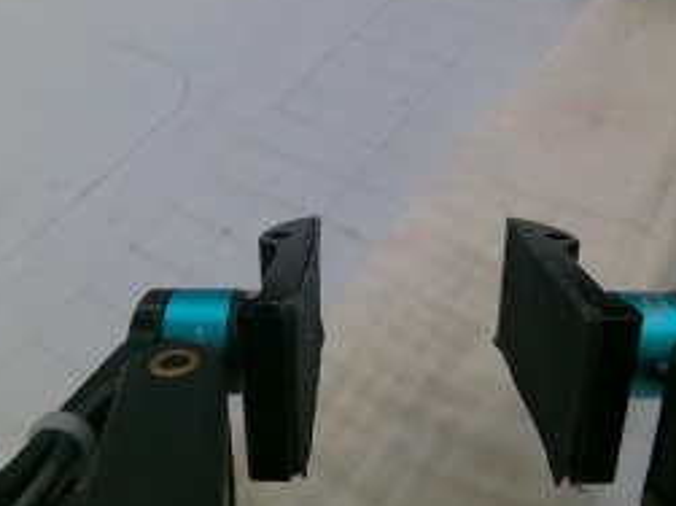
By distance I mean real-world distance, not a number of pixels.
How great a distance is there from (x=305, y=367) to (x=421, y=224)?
11.3 cm

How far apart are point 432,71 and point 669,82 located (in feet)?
0.301

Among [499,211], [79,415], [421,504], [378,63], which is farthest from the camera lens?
[378,63]

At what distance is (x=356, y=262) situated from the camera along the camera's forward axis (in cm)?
17.8

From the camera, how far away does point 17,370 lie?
0.162 meters

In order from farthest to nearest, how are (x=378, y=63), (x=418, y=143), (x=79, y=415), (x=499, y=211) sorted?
(x=378, y=63) > (x=418, y=143) > (x=499, y=211) > (x=79, y=415)

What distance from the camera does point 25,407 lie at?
0.508 ft

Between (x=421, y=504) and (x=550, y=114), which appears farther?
(x=550, y=114)

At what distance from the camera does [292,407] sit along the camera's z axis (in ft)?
0.250

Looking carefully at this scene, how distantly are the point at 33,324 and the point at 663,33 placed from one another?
0.857 ft

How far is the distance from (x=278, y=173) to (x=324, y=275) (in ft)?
0.159

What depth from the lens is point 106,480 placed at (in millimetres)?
53

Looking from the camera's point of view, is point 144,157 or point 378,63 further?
point 378,63

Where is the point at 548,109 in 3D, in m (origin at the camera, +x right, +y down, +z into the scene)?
(0.079, -0.054, 0.216)

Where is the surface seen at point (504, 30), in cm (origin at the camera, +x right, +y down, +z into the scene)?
(7.6, -10.1, 26.0)

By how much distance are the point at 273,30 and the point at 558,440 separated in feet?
0.774

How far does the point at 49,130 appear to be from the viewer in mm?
229

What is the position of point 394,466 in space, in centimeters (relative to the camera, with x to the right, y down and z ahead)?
(1.3, 5.0, 13.8)

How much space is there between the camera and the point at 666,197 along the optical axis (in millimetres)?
186

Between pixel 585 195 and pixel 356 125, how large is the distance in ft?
0.283

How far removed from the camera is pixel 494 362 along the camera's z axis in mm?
155

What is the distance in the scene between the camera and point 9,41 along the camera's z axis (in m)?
0.273

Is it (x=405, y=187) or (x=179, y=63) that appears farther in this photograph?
(x=179, y=63)
